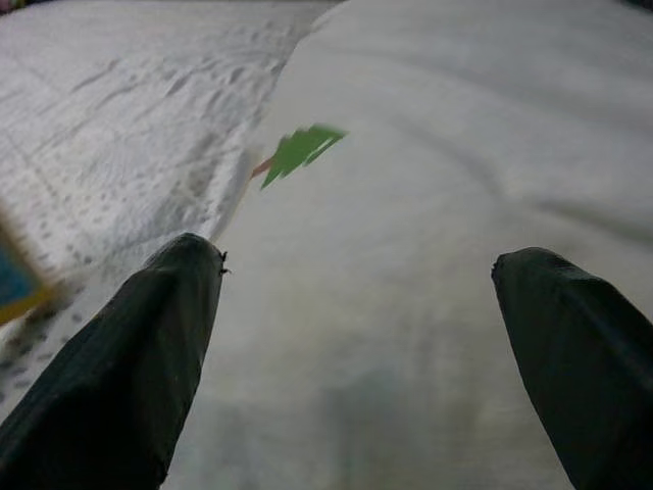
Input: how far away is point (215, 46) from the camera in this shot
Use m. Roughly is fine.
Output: 0.84 m
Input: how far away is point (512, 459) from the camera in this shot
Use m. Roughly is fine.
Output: 0.11 m
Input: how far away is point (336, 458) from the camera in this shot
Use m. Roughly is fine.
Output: 0.13 m
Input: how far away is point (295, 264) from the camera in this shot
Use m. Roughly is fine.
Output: 0.15 m
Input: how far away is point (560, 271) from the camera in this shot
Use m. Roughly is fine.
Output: 0.08 m
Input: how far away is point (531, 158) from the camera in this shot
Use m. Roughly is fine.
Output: 0.14 m
